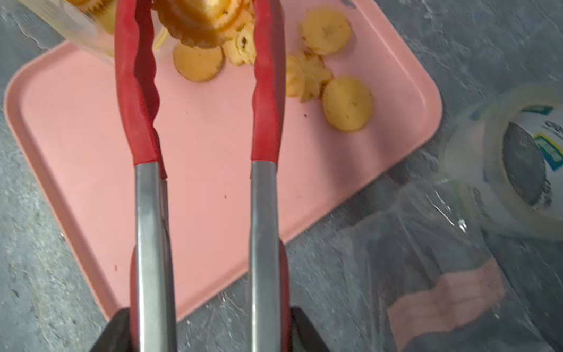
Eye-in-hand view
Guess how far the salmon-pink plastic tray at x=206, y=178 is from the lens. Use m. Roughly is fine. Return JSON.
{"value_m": 0.28}

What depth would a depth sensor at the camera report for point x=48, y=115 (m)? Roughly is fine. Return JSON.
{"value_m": 0.26}

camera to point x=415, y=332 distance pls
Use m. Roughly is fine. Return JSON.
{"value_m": 0.29}

